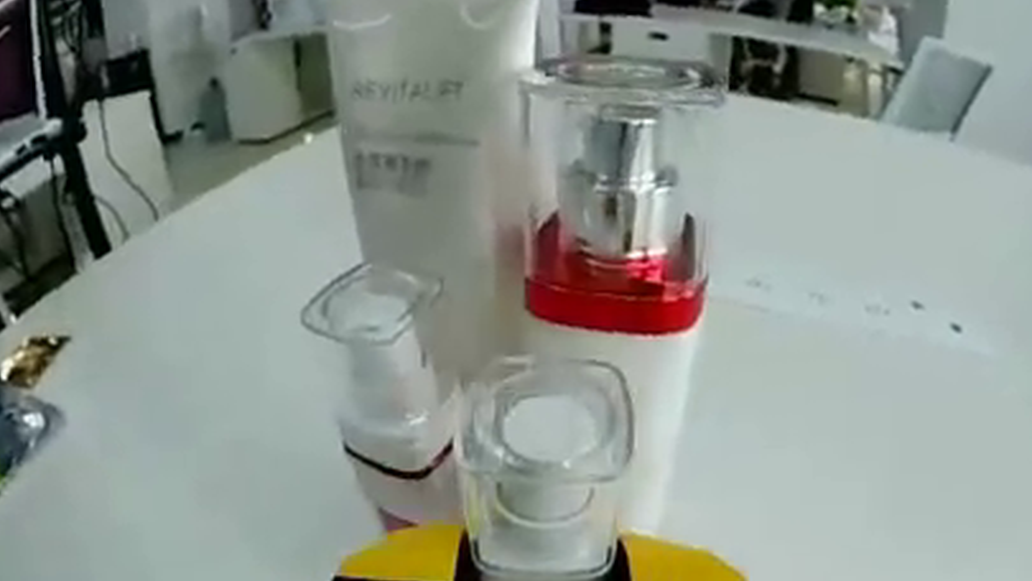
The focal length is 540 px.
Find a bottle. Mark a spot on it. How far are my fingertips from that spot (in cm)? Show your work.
Where the fingertips would meet: pixel (583, 508), depth ≈ 12.8 cm
Bottle: pixel (615, 126), depth ≈ 9.7 cm
Ahead = object depth - fingertip depth = 9.7 - 12.8 = -3.1 cm
Right of the fingertips ≈ 0.3 cm
Down from the fingertips ≈ -8.6 cm
Straight-line distance = √(ahead² + right² + down²) = √((-3.1)² + 0.3² + (-8.6)²) = 9.1 cm
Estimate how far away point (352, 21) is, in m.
0.11
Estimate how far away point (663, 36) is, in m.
1.97
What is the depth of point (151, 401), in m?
0.25
